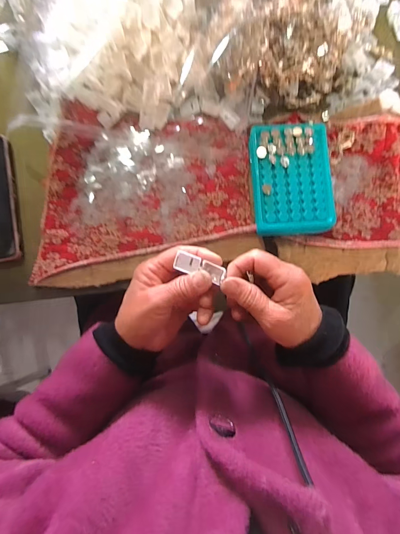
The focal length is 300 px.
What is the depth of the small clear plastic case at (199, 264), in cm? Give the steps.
Edges: (174, 258), (225, 277)
True size ≈ 5.5 cm
Size in the image = √((225 - 174)² + (277 - 258)²) = 54 px
Depth = focal length · true size / size in the image = 300 · 5.5 / 54 = 30.6 cm
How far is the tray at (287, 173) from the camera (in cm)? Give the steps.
Edges: (290, 124), (290, 236)
True size ≈ 14.4 cm
Size in the image = 236 - 124 = 112 px
Depth = focal length · true size / size in the image = 300 · 14.4 / 112 = 38.6 cm
